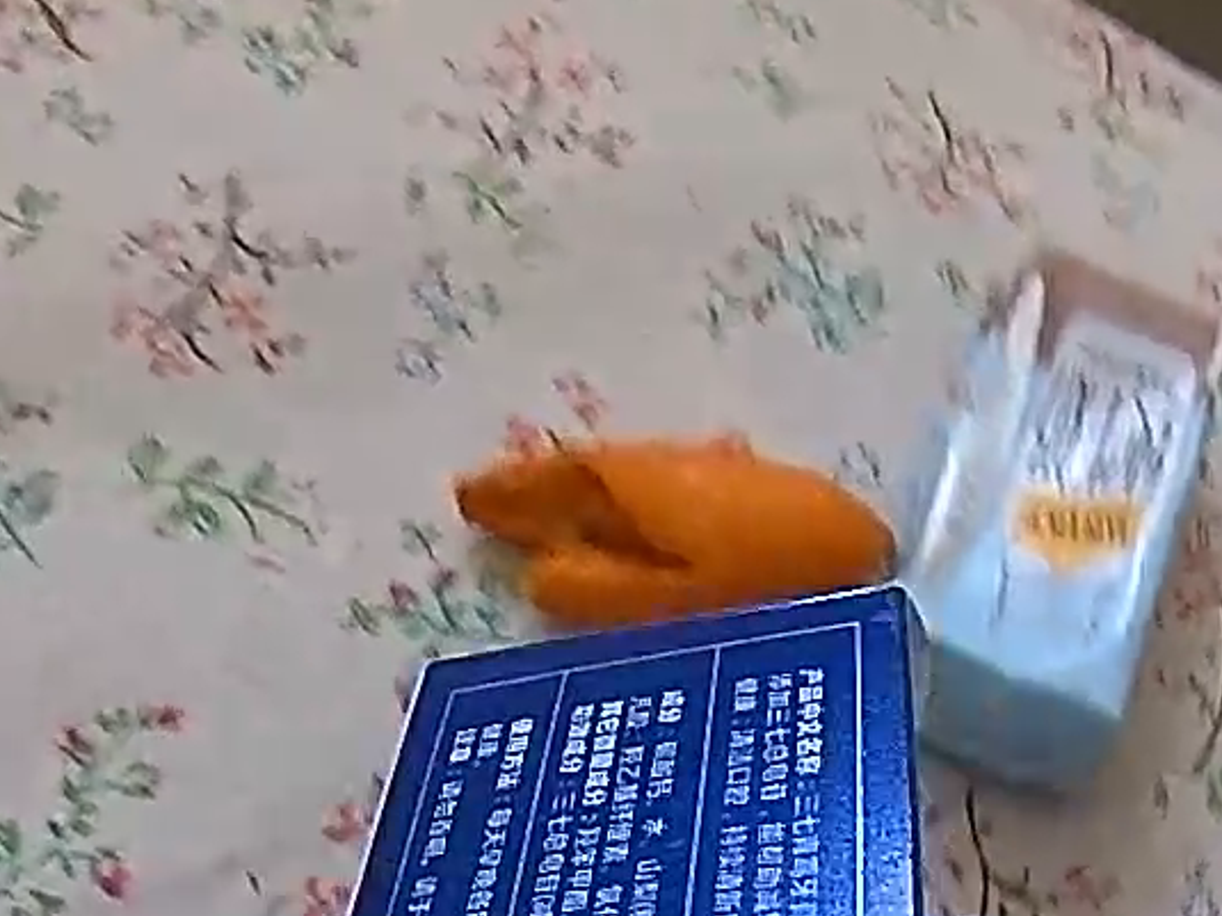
If the photo were flipped horizontally, which side would the light blue milk carton at (x=1040, y=519) be on, right or left?
Answer:
left
Which direction, right or left, would a camera pan that heads toward the light blue milk carton at (x=1040, y=519)?
Answer:
right
